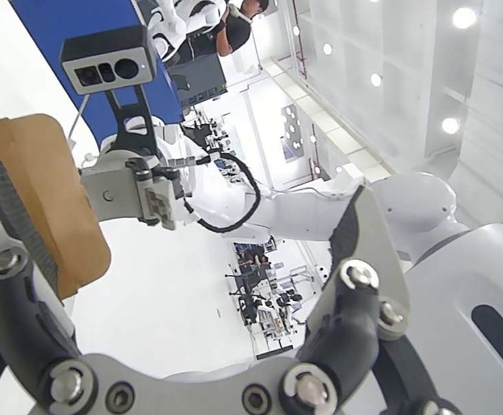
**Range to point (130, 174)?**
21.5 cm

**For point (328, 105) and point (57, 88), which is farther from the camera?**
point (328, 105)

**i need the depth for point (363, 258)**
10.0 cm

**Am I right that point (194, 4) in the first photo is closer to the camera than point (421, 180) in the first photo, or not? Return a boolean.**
false

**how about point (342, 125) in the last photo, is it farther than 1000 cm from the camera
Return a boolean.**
false

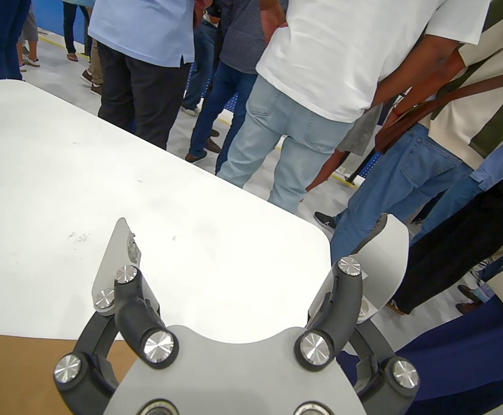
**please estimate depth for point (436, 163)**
84.7 cm

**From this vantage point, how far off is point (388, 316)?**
135.2 cm

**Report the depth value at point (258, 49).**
108.9 cm

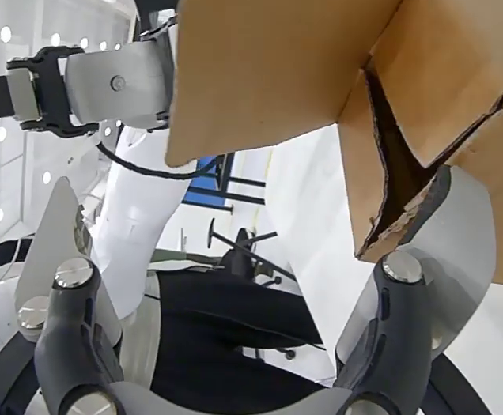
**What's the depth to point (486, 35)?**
10.1 cm

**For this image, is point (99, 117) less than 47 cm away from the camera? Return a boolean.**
true

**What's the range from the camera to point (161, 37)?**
17.9 cm

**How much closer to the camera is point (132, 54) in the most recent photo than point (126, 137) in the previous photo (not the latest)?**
33.6 cm

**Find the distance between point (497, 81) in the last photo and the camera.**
9.0 cm

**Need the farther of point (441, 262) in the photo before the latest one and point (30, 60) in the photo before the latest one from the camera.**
point (30, 60) in the photo before the latest one

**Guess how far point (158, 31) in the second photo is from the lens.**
69.6 cm

